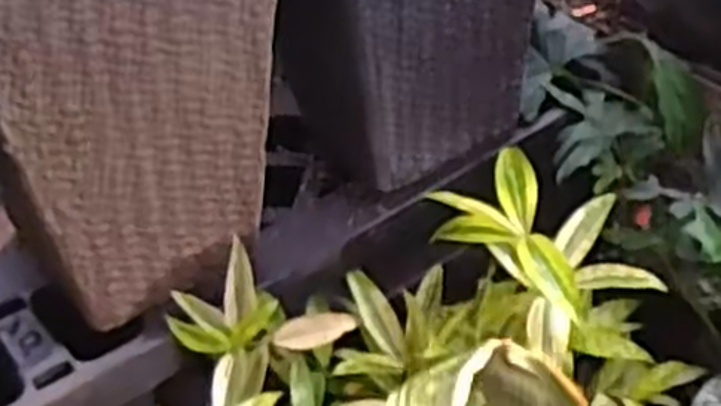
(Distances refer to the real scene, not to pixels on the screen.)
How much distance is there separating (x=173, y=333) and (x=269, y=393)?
0.095 metres

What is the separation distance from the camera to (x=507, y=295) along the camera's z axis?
85.7 centimetres

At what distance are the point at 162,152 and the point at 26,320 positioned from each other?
0.631 feet

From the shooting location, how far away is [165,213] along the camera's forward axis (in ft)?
2.459

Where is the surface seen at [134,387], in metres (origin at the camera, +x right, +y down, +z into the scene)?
(-0.161, 0.132, 0.775)

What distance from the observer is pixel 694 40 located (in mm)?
930

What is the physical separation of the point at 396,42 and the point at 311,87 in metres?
0.120

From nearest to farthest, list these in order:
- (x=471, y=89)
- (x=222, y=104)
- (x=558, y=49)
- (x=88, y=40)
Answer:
(x=88, y=40)
(x=222, y=104)
(x=471, y=89)
(x=558, y=49)

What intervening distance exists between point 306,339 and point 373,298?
0.074 m

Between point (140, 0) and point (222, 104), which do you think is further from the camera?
point (222, 104)

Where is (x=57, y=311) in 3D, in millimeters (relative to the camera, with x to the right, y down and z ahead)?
(-228, 81, 818)

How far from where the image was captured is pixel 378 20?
747 millimetres

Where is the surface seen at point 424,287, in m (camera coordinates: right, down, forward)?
(0.058, 0.074, 0.904)

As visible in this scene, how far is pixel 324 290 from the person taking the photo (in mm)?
903

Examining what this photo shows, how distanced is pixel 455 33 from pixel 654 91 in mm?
229

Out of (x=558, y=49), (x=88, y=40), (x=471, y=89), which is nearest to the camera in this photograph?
(x=88, y=40)

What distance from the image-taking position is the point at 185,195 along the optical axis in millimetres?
752

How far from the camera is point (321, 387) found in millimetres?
857

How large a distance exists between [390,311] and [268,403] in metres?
0.137

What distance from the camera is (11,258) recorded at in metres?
0.862

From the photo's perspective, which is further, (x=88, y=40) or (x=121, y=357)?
(x=121, y=357)

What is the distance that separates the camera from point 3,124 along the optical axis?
2.062ft

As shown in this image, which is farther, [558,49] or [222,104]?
[558,49]
